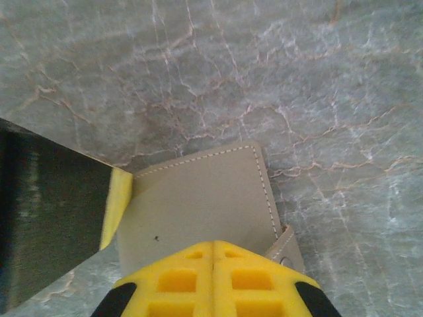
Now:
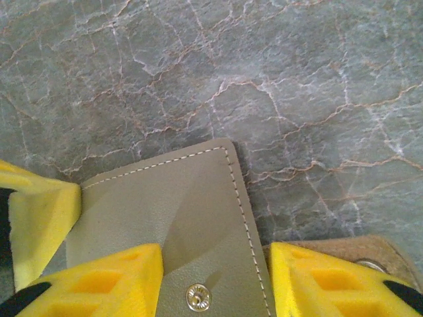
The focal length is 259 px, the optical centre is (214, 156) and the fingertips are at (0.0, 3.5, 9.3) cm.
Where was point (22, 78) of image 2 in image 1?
[81, 90]
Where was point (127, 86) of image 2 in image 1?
[175, 102]
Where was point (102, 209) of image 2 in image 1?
[153, 193]
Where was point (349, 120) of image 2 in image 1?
[338, 136]
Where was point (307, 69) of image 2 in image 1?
[310, 100]
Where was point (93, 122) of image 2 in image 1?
[143, 127]
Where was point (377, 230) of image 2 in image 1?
[356, 211]
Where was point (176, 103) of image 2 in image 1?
[214, 117]
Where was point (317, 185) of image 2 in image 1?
[316, 180]
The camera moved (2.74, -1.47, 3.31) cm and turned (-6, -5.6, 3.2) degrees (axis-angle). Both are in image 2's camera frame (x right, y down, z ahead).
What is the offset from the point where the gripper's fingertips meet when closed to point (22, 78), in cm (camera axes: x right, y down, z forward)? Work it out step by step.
Same point in image 1: (81, 90)
Lens distortion: small
With the camera's turn undone = (81, 90) rotated by (6, 5.6, -3.2) degrees = (104, 71)
Parallax in x = 104 - 22 = 82 px
Pixels from centre = 104 - 214 = -110 px
Depth = (focal length * move right - pixels from centre * move ahead) / parallax = (259 * 2.74 - (-110) * 3.31) / 82 = (709.66 - (-364.1)) / 82 = 1073.76 / 82 = 13.1 cm
Right of the camera ~ -9.9 cm
Down from the camera ~ -3.9 cm
From the fingertips = (right, down, depth) - fingertips = (-9.9, -3.9, 13.1) - (0.0, 3.5, 9.3) = (-9.9, -7.4, 3.8) cm
Between the fingers? no
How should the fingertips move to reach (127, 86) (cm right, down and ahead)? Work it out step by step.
Same point in image 1: (175, 102)
Lens distortion: small
With the camera's turn undone = (175, 102) rotated by (6, 5.6, -3.2) degrees = (196, 75)
Parallax in x = 196 - 127 = 69 px
Pixels from centre = 196 - 214 = -18 px
Depth = (focal length * move right - pixels from centre * move ahead) / parallax = (259 * 2.74 - (-18) * 3.31) / 69 = (709.66 - (-59.58)) / 69 = 769.24 / 69 = 11.1 cm
Right of the camera = (x - centre x) * depth / focal length = (127 - 214) * 11.1 / 259 = -3.7 cm
Down from the camera = (y - centre y) * depth / focal length = (86 - 156) * 11.1 / 259 = -3.0 cm
From the fingertips = (right, down, depth) - fingertips = (-3.7, -3.0, 11.1) - (0.0, 3.5, 9.3) = (-3.7, -6.5, 1.8) cm
Between the fingers? no
